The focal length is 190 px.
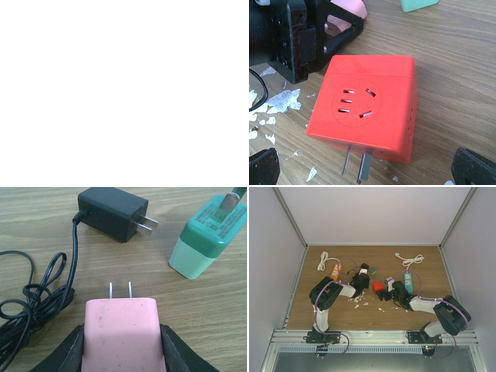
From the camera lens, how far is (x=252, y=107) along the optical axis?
8.19 inches

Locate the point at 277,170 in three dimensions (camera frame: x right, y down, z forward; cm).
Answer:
(-4.8, 4.0, 9.4)

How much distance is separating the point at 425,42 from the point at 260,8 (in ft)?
0.480

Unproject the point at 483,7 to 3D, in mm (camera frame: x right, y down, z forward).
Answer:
(110, -84, 191)

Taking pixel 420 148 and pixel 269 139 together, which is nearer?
pixel 420 148

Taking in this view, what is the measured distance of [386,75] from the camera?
11.5 cm

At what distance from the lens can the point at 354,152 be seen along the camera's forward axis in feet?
0.473

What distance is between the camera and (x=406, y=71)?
114 mm

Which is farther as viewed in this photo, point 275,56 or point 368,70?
point 275,56

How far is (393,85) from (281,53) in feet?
0.319

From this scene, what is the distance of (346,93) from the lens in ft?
0.382

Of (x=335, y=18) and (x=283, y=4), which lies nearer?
(x=283, y=4)

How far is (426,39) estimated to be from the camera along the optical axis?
0.192 meters

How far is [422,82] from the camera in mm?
173

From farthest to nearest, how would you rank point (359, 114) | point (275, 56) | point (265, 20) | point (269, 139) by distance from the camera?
1. point (269, 139)
2. point (275, 56)
3. point (265, 20)
4. point (359, 114)

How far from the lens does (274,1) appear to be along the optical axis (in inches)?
5.07

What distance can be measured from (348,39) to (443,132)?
0.130 m

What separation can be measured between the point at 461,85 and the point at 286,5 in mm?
146

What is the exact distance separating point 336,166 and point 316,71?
8.6 cm

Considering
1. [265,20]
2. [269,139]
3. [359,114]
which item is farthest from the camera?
[269,139]

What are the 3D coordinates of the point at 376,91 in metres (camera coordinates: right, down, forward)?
(0.002, -0.001, 0.112)

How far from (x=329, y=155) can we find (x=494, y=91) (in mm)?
146

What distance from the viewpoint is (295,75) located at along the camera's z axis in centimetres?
14.8
